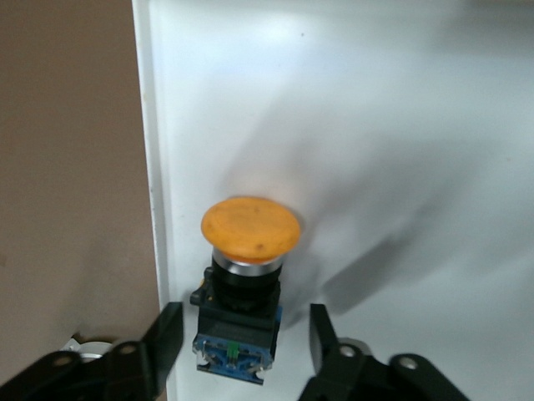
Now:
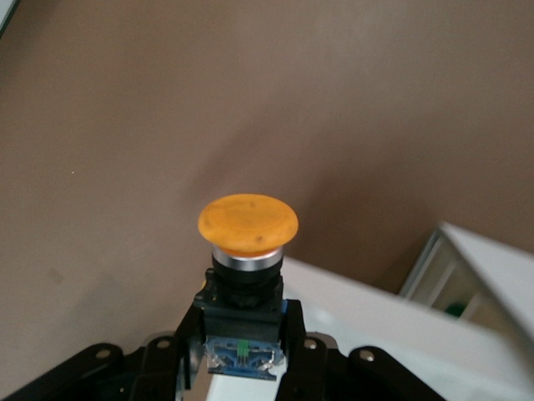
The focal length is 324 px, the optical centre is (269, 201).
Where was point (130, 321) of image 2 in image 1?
[102, 293]
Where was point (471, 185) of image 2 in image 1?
out of view
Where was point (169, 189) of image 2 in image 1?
[94, 95]
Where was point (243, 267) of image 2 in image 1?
moved
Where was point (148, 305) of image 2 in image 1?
[116, 267]
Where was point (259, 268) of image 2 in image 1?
moved
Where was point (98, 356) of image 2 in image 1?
on the gripper
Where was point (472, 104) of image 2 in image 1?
out of view
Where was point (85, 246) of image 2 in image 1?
[18, 209]
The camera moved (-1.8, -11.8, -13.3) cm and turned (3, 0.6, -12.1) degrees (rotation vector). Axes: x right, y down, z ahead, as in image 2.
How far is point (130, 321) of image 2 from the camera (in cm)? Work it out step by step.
Same point in image 1: (102, 293)
Lens distortion: small
Without the rotation = (102, 293) rotated by (-3, -0.6, 12.1) degrees = (78, 274)
Shift in x = 78 - 130 = -52 px
Pixels from centre = 78 - 269 = -191 px
Depth = (focal length × move right - pixels from centre × move ahead) / shift = (324 × (-1.8) - (-191) × (-13.3)) / (-52) = (-583.2 - 2540.3) / (-52) = -3123.5 / (-52) = 60.1 cm
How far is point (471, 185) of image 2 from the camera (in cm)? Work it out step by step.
Same point in image 1: out of view, so can't triangulate
Depth ≈ 40.4 cm
